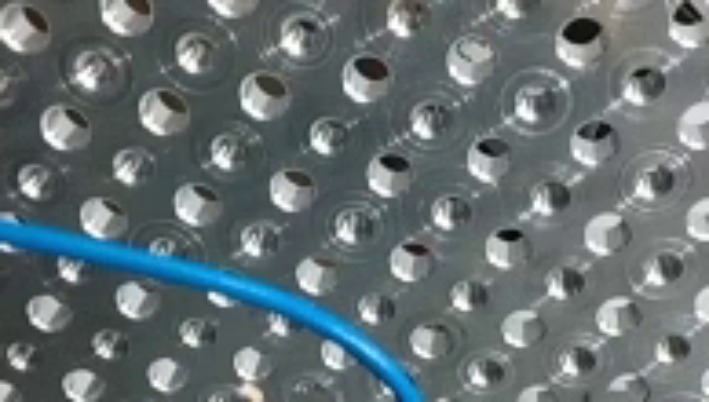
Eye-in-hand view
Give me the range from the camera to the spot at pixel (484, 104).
8.1 in
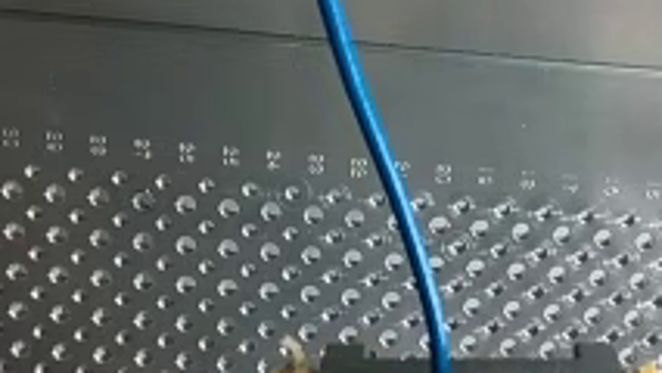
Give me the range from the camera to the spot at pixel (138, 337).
18.6 in
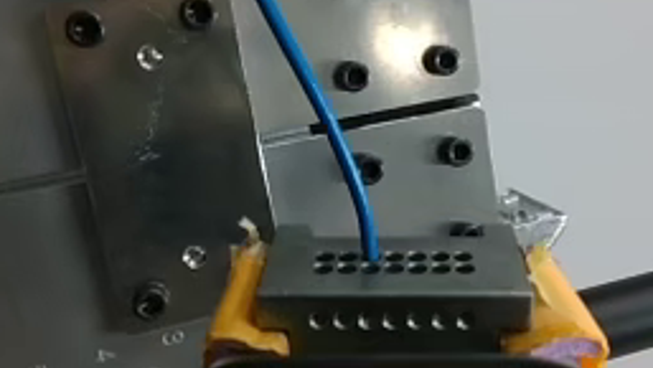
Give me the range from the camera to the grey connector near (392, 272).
4.7 in
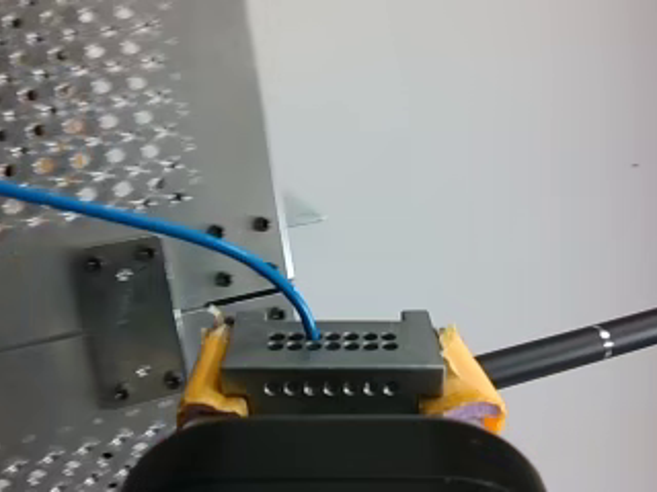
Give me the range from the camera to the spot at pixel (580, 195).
19.6 in
